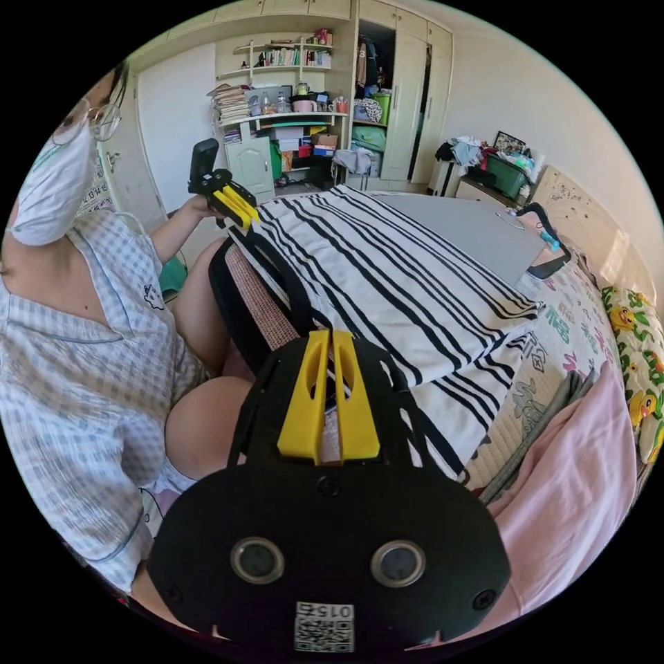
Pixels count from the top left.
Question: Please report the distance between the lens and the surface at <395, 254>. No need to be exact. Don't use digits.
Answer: Thirty-one centimetres.

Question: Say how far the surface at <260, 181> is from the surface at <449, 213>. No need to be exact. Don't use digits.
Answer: One hundred ninety-eight centimetres.

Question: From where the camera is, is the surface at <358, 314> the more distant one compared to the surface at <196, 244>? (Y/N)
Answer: N.

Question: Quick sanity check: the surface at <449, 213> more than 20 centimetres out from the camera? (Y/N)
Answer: Y.

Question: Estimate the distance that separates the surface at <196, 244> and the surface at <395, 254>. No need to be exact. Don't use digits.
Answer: One hundred eighty-four centimetres.

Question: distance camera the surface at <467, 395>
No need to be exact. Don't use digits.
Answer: Nineteen centimetres.

